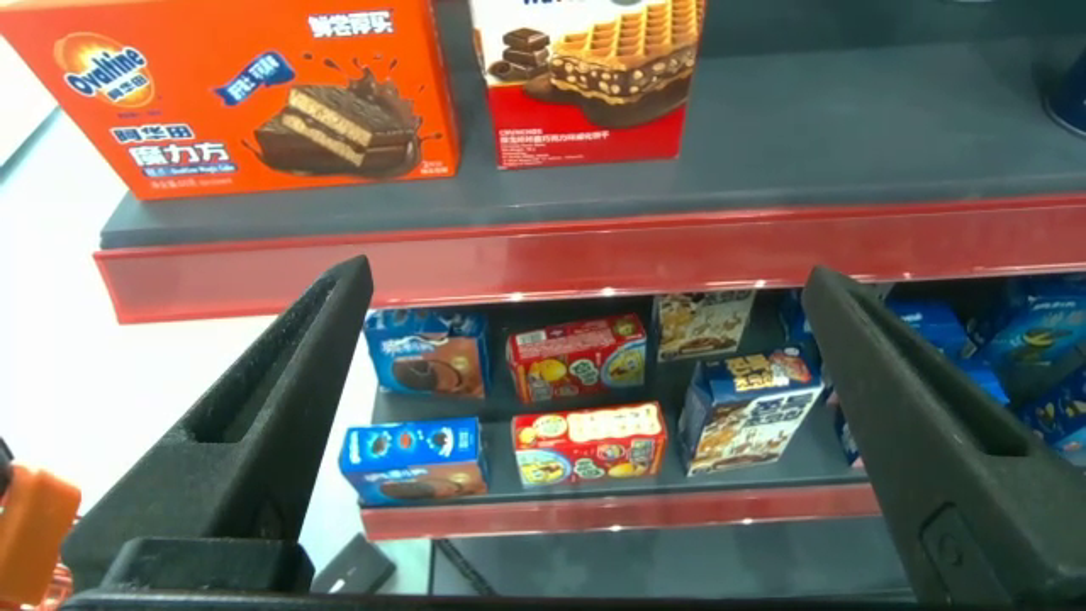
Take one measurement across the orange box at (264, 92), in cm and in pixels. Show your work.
True size ~ 16.3 cm
Edges: (61, 105), (445, 81)
Apparent size = sqrt((445 - 61)**2 + (105 - 81)**2) = 385 px
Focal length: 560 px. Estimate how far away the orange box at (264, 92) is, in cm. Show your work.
Depth = focal length * true size / apparent size = 560 * 16.3 / 385 = 23.7 cm
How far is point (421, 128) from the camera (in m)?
0.25
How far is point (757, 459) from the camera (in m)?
0.56
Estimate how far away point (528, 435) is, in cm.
52.4
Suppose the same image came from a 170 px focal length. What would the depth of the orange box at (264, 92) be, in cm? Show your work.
Depth = focal length * true size / apparent size = 170 * 16.3 / 385 = 7.2 cm
